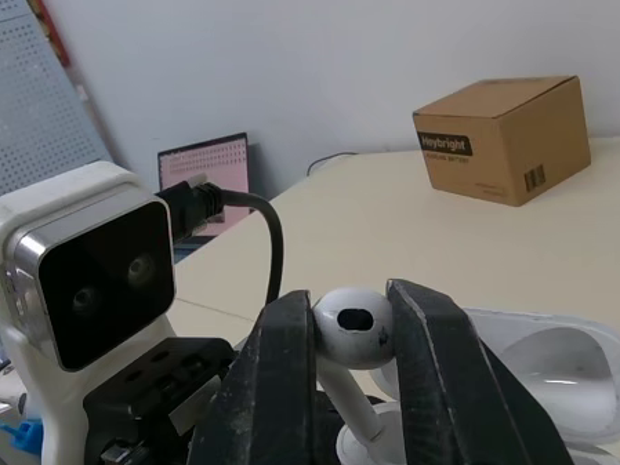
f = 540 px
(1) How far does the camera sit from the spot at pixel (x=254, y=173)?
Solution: About 42.5 inches.
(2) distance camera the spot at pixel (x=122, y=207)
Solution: About 5.6 inches.
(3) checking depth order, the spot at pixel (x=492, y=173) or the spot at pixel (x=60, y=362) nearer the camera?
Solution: The spot at pixel (x=60, y=362).
